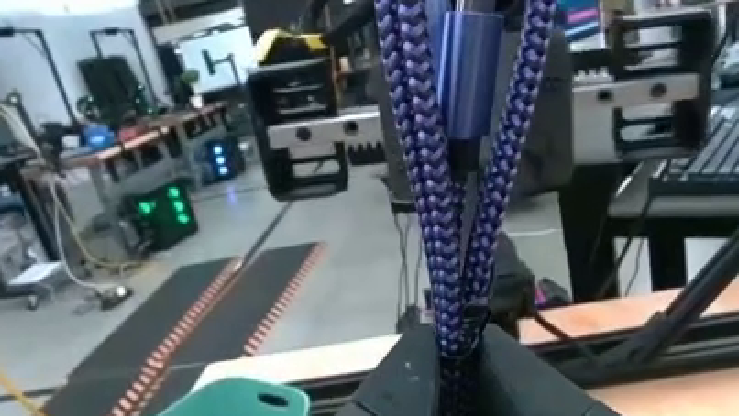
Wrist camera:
| sensor-to-point at x=81, y=200 distance | 15 feet |
| which farther the point at x=365, y=319 or the point at x=419, y=85 | the point at x=365, y=319 |
| viewer distance to the point at x=371, y=317 | 9 feet |
